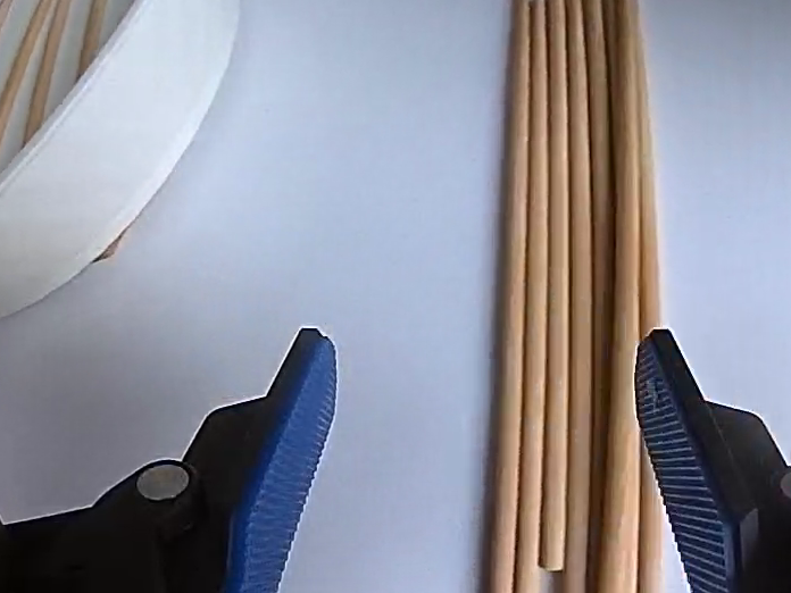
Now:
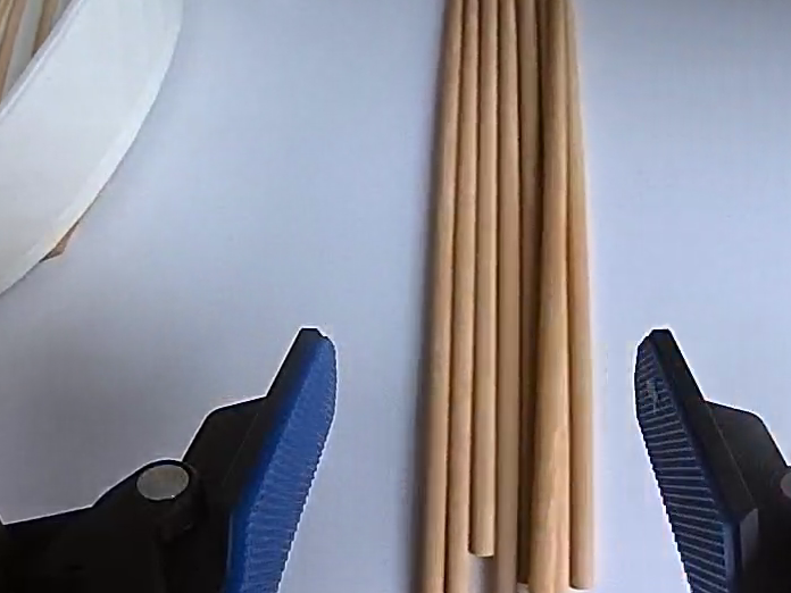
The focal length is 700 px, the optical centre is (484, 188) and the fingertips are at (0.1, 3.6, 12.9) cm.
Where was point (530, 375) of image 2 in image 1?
[603, 390]
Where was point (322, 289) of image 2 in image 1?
[383, 300]
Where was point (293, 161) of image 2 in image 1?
[354, 171]
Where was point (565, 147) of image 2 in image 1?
[637, 164]
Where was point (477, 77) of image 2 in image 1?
[547, 91]
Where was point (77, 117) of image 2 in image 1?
[133, 120]
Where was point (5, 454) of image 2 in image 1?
[36, 454]
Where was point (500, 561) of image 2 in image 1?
[570, 575]
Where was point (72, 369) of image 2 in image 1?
[110, 370]
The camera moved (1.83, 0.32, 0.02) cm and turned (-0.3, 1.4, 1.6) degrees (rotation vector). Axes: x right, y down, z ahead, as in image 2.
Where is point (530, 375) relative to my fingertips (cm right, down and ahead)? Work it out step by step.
In image 1: (603, 390)
Lens distortion: small
Without the rotation = (603, 390) rotated by (0.3, -1.4, -1.6) degrees = (591, 382)
Shift in x = 591 − 530 = 61 px
Pixels from centre = 591 − 484 = 107 px
Depth = (focal length × move right − pixels from centre × move ahead) ÷ shift = (700 × 1.83 − 107 × 0.02) ÷ 61 = (1281 − 2.14) ÷ 61 = 1278.86 ÷ 61 = 21.0 cm
Right of the camera ≈ 1.4 cm
Down from the camera ≈ 5.8 cm
Offset = (right, down, depth) − fingertips = (1.4, 5.8, 21.0) − (0.1, 3.6, 12.9) = (1.3, 2.2, 8.1) cm
Would closing now pinch that exact spot? no
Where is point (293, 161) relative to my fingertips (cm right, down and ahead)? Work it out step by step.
In image 1: (354, 171)
Lens distortion: too large to triangulate
Estimated depth ≈ 25.6 cm
Right of the camera ≈ -7.2 cm
Down from the camera ≈ -1.0 cm
Offset = (right, down, depth) − fingertips = (-7.2, -1.0, 25.6) − (0.1, 3.6, 12.9) = (-7.3, -4.6, 12.7) cm
Would closing now pinch that exact spot? no
